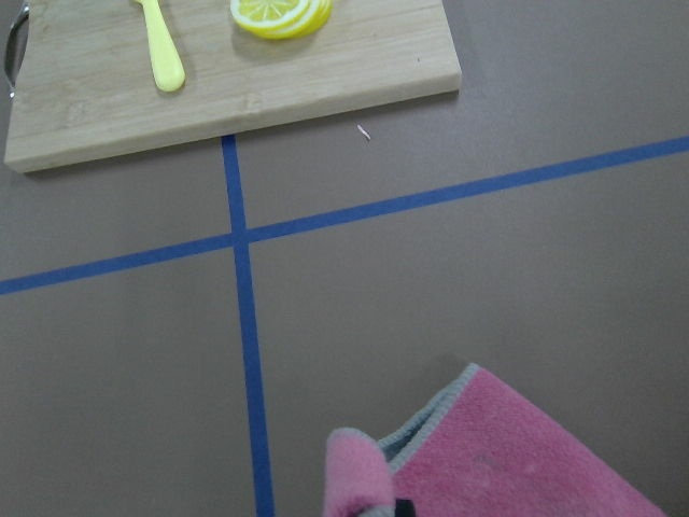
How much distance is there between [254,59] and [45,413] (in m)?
0.27

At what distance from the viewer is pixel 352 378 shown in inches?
11.33

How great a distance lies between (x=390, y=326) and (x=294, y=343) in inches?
2.30

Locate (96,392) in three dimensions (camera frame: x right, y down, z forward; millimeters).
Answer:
(-153, 83, 305)

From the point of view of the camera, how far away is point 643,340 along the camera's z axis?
10.84 inches

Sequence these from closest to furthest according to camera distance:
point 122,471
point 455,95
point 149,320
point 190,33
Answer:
1. point 122,471
2. point 149,320
3. point 455,95
4. point 190,33

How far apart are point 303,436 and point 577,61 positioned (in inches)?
12.05

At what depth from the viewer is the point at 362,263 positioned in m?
0.31

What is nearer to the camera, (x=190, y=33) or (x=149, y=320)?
(x=149, y=320)

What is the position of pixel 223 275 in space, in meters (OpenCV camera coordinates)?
(-0.079, 0.012, 0.321)

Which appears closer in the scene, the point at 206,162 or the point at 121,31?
the point at 206,162

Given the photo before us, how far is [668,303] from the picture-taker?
28.1 centimetres

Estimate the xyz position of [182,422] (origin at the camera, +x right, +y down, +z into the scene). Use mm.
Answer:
(-96, 97, 291)

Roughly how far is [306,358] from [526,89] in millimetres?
233

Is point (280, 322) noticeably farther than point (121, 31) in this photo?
No

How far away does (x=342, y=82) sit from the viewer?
13.52 inches

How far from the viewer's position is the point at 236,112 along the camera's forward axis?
1.133 ft

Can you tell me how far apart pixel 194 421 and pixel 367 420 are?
4.00 inches

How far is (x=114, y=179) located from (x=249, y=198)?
0.10 m

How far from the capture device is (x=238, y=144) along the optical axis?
0.35m

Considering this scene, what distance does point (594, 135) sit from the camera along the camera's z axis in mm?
323

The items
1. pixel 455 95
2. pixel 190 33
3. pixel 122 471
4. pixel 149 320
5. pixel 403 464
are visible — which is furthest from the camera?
pixel 190 33

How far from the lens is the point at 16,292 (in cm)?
33.6
